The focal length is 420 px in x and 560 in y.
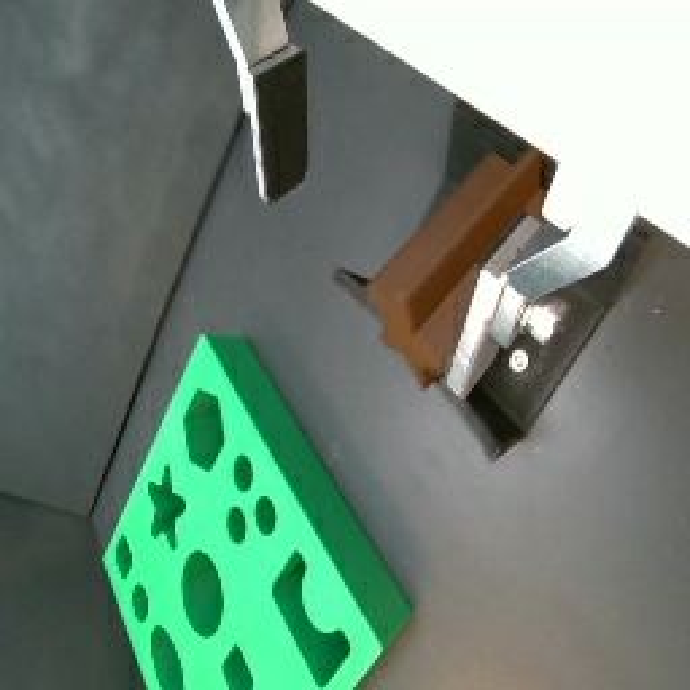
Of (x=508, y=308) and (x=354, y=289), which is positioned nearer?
(x=508, y=308)

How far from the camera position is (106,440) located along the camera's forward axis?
0.50 m

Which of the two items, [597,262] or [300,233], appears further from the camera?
[300,233]

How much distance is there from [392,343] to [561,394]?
109 mm

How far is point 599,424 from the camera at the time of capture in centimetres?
24.1

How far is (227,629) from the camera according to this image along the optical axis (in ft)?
1.08

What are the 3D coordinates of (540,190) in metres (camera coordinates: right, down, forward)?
(0.112, -0.065, 0.231)

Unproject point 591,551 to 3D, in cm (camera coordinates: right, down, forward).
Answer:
(14.7, 8.8, 24.1)

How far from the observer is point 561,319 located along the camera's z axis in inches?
9.74

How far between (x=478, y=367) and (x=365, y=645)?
0.20 m

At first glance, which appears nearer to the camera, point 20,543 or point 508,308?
point 508,308

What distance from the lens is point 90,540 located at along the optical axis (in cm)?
52.3

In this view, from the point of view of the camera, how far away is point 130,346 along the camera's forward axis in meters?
0.47

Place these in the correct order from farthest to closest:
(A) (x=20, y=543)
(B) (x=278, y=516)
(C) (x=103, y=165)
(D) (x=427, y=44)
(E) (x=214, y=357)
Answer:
(A) (x=20, y=543), (C) (x=103, y=165), (E) (x=214, y=357), (B) (x=278, y=516), (D) (x=427, y=44)

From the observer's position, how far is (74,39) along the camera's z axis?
0.36m

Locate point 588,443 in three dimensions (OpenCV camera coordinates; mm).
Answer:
(147, 42, 244)

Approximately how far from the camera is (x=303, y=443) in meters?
0.35

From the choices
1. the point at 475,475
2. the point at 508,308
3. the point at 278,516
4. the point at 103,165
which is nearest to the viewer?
the point at 508,308

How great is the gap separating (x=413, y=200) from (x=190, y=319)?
0.842 feet

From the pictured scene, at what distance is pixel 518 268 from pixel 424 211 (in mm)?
215

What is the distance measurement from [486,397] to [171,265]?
335mm

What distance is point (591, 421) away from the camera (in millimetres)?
243

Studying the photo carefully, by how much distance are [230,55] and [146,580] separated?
1.222 feet
